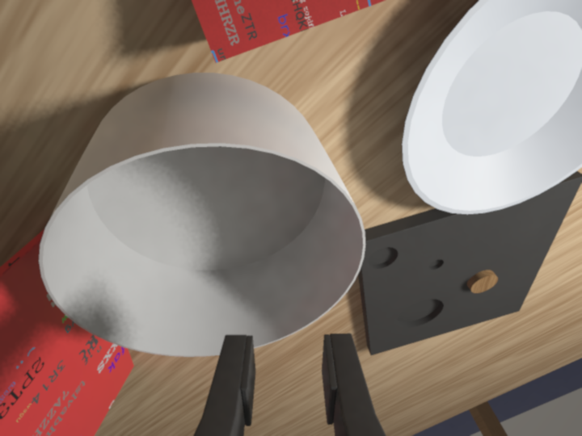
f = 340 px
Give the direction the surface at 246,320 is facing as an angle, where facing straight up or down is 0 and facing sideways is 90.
about 90 deg
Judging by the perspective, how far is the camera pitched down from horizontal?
about 47 deg
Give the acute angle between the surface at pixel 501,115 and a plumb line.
about 90 deg
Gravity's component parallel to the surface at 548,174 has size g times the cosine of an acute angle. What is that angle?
about 55 deg
